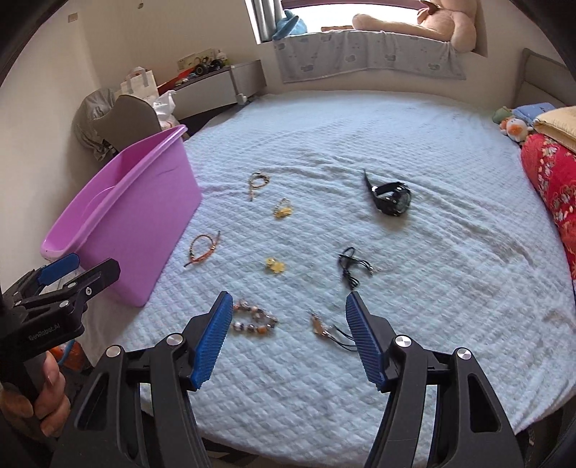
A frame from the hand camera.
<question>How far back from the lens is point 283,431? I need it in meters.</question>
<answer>0.186 m</answer>
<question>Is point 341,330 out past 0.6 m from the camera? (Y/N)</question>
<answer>N</answer>
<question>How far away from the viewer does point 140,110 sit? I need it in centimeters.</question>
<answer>65.1 cm</answer>
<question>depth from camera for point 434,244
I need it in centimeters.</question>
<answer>30.3 cm</answer>
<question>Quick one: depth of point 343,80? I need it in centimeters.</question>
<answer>102.6 cm</answer>
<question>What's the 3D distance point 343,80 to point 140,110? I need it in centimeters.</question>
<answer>110.4 cm</answer>
